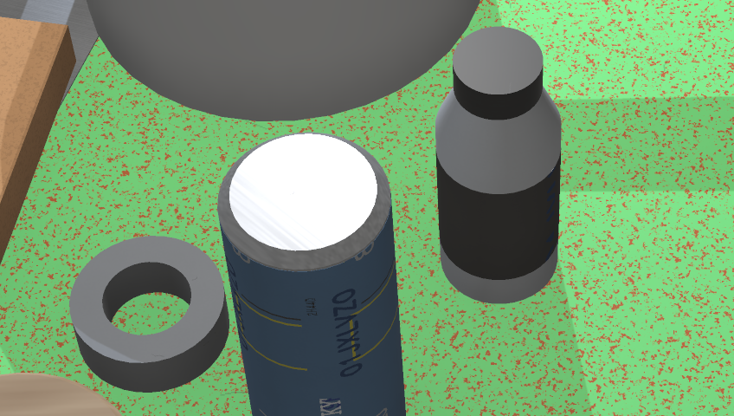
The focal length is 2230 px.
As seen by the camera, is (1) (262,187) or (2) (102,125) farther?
(2) (102,125)

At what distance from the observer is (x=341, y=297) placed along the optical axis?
2.225 ft

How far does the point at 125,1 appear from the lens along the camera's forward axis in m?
0.843

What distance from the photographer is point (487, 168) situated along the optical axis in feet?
2.461

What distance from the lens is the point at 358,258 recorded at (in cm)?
66.9

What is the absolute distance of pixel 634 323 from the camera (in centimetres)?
80.2

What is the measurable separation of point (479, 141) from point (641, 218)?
0.110m

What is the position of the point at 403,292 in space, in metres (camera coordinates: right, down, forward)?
(0.013, 0.031, 0.816)

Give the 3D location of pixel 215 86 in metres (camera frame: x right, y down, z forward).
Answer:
(-0.058, -0.047, 0.855)

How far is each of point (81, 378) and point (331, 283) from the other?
0.534 ft

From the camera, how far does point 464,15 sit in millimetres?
883

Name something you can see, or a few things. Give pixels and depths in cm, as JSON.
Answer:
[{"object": "can", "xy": [313, 277], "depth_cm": 66.7}]

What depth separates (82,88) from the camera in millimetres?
884

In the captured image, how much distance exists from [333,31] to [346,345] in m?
0.171

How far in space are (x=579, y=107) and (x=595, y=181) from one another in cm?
3.7

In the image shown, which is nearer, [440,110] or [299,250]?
[299,250]

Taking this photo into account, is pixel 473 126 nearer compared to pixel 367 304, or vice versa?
pixel 367 304

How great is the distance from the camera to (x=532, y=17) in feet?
2.937
